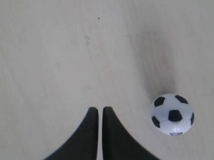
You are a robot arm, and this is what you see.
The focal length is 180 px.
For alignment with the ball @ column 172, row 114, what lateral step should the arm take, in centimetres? 5.6 centimetres to the right
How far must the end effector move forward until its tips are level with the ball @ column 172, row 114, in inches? 0.7 inches
